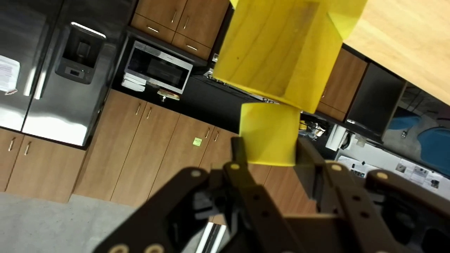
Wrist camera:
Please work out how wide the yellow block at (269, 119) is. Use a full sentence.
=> To fit around the yellow block at (269, 119), the fingers should spread 3.6 cm.
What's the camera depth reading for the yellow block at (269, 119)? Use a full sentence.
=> From where the picture was taken, the yellow block at (269, 119) is about 15.7 cm away.
